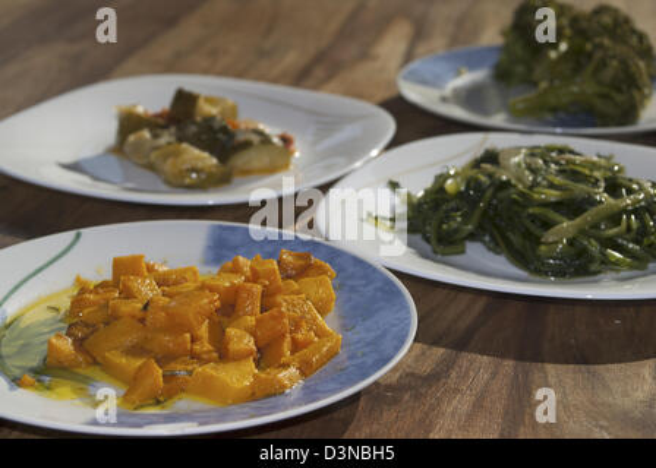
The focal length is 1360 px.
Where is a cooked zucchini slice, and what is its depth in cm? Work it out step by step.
Pixel: (189, 167)
Opposite edges: (151, 157), (230, 177)
Apparent span = √((230 − 151)² + (177 − 157)²) = 81 px
Physical span ≈ 5.9 cm
Distance = focal length × physical span ÷ apparent span = 1360 × 5.9 ÷ 81 = 99.1 cm
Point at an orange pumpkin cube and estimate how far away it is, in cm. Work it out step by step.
Pixel: (223, 382)
Opposite edges: (186, 388), (254, 376)
Apparent span = √((254 − 186)² + (388 − 376)²) = 69 px
Physical span ≈ 3.5 cm
Distance = focal length × physical span ÷ apparent span = 1360 × 3.5 ÷ 69 = 69.0 cm
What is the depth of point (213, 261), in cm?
84.1
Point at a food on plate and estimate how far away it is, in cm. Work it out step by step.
Pixel: (199, 329)
Opposite edges: (47, 341), (331, 309)
Apparent span = √((331 − 47)² + (341 − 309)²) = 286 px
Physical span ≈ 15.5 cm
Distance = focal length × physical span ÷ apparent span = 1360 × 15.5 ÷ 286 = 73.7 cm
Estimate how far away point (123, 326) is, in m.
0.735
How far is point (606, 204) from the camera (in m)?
0.898
